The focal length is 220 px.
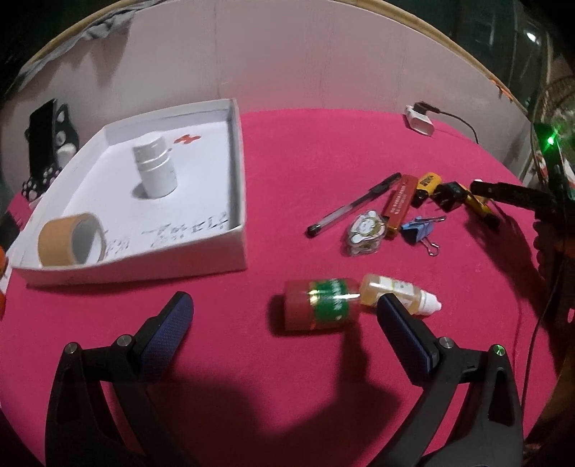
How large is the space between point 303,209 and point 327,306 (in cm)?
10.4

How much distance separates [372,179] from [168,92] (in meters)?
0.356

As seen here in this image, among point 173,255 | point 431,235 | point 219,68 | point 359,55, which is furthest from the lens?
point 359,55

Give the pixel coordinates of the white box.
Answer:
(237, 172)

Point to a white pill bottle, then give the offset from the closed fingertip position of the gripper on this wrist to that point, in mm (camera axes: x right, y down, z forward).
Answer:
[156,168], offset (-116, -95, 40)

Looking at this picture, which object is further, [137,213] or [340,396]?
[137,213]

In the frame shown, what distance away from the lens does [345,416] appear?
0.088 meters

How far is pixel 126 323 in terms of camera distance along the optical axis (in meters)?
0.114

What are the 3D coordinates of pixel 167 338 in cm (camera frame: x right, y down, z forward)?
(-5.1, 4.6, 8.0)

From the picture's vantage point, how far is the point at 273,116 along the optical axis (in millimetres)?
350

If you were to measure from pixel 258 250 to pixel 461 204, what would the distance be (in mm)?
247

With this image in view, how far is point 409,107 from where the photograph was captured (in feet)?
1.310

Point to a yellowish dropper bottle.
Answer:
[399, 294]

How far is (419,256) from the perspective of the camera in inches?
6.39

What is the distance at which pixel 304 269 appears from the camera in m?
0.154

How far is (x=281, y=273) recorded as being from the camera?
0.151 metres

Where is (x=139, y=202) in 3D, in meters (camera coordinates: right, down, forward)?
(-0.148, -0.034, 0.190)

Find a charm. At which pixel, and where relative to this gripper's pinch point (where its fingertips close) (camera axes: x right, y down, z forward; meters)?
[366,230], offset (0.063, -0.038, 0.030)

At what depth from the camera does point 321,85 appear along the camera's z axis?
360 millimetres

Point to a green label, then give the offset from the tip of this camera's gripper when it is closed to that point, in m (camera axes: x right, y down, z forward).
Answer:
(316, 305), offset (0.017, 0.001, -0.023)

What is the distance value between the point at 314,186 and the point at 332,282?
0.404 feet

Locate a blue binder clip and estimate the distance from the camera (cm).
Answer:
(417,230), 16.3 cm

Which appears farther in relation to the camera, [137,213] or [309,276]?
[137,213]
